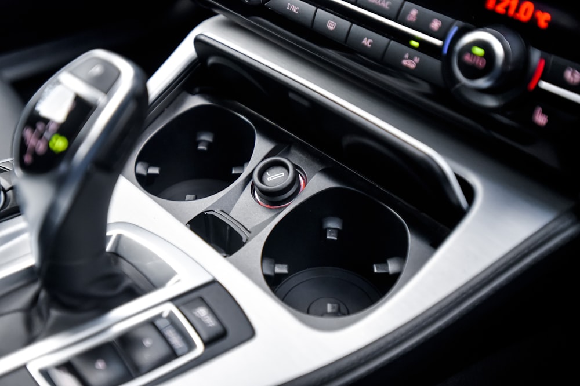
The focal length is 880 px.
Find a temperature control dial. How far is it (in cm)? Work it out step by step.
Position in the image: (489, 66)
Edges: (446, 68), (536, 62)
Span in pixels = sqrt((536 - 446)**2 + (68 - 62)**2) = 90 px
Actual span ~ 4.4 cm
Depth = focal length * actual span / span in pixels = 880 * 4.4 / 90 = 43.0 cm
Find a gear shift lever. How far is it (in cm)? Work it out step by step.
Position in the image: (78, 173)
Edges: (67, 305), (90, 51)
Span in pixels = sqrt((90 - 67)**2 + (305 - 51)**2) = 255 px
Actual span ~ 10.6 cm
Depth = focal length * actual span / span in pixels = 880 * 10.6 / 255 = 36.6 cm
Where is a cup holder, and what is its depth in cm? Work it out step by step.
Position in the image: (335, 254)
Edges: (265, 279), (406, 227)
Span in pixels = sqrt((406 - 265)**2 + (279 - 227)**2) = 150 px
Actual span ~ 8.8 cm
Depth = focal length * actual span / span in pixels = 880 * 8.8 / 150 = 51.6 cm
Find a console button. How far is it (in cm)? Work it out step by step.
Position in the image: (145, 348)
Edges: (121, 335), (170, 360)
Span in pixels = sqrt((170 - 121)**2 + (360 - 335)**2) = 55 px
Actual span ~ 2.6 cm
Depth = focal length * actual span / span in pixels = 880 * 2.6 / 55 = 41.6 cm
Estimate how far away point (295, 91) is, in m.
0.513
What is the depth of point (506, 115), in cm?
43.6
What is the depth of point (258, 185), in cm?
50.5
